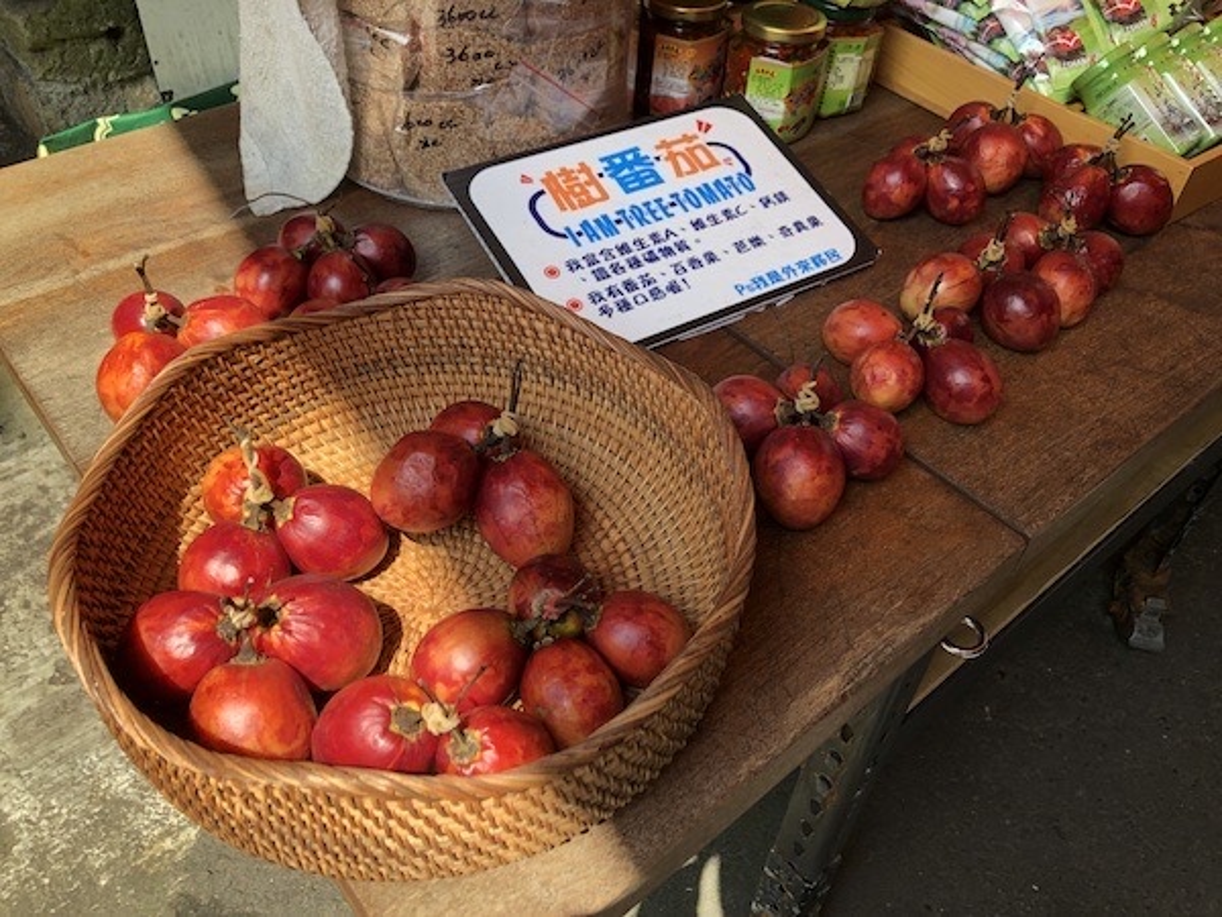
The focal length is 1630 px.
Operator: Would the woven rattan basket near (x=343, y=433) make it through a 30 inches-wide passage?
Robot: Yes.
